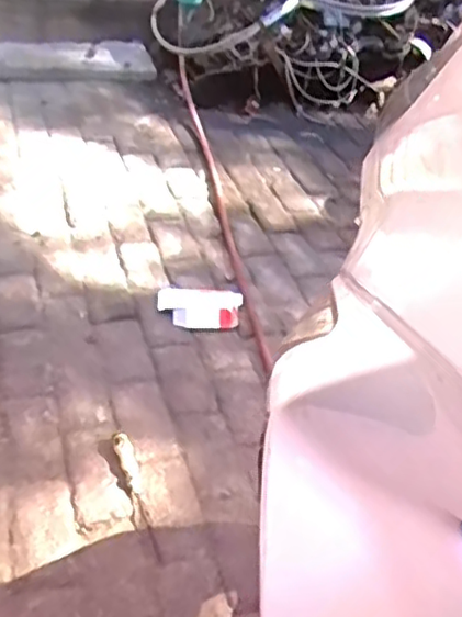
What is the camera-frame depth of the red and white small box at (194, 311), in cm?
158.9
